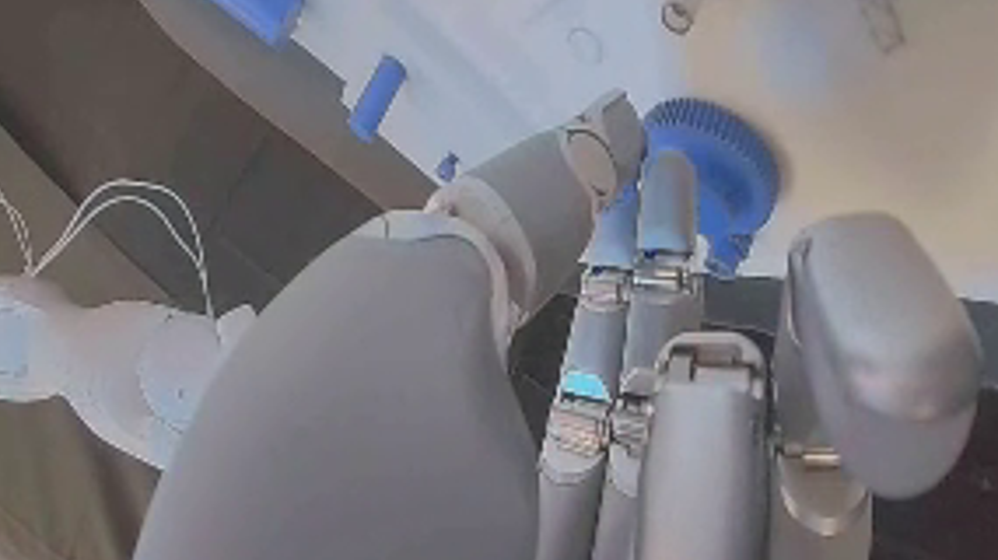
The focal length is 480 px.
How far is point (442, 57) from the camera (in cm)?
23.1
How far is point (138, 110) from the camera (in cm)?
102.6
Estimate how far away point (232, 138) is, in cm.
114.8
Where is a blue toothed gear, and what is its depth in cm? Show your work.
Position in the image: (737, 176)
Endpoints: (684, 100), (752, 235)
Size in the image = sqrt((752 - 684)^2 + (235 - 100)^2) = 151 px
Real size: about 5.2 cm
Distance from the camera = focal length * real size / size in the image = 480 * 5.2 / 151 = 16.5 cm
